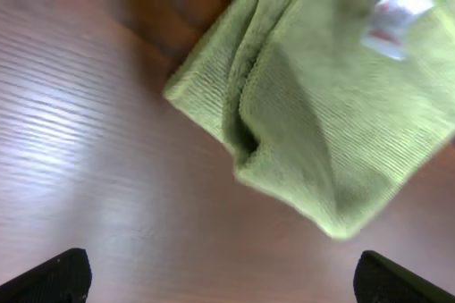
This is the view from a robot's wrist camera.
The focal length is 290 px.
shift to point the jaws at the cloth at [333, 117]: Right by 0.07 meters, up by 0.02 meters.
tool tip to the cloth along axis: 0.09 meters.
